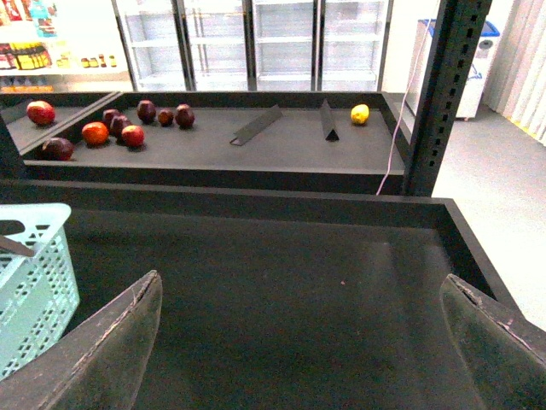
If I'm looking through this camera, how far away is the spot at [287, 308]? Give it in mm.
It's roughly 599 mm from the lens.
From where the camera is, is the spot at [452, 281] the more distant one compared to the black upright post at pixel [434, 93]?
no
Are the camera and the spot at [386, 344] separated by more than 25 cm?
yes
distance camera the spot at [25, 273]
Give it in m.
Roughly 0.444 m.
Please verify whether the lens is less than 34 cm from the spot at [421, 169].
no
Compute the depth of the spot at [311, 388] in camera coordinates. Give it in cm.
It's about 47.9 cm away.
